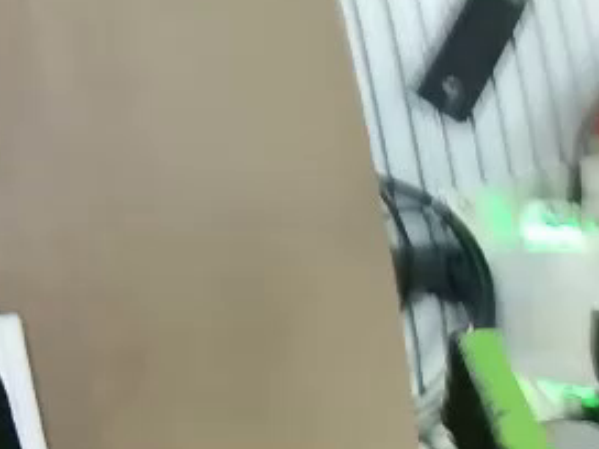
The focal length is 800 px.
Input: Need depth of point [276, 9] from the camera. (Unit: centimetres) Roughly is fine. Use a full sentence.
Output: In camera coordinates, point [276, 9] has a depth of 51cm.
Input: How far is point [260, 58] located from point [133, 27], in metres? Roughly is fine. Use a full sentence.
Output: In the real scene, point [260, 58] and point [133, 27] are separated by 0.09m, point to point.
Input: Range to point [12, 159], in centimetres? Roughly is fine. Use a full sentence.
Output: Point [12, 159] sits 47cm from the camera.
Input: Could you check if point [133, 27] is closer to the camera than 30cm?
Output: no
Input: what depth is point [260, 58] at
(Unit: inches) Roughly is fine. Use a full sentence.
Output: In camera coordinates, point [260, 58] has a depth of 20in.
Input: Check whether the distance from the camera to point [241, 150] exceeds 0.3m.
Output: yes
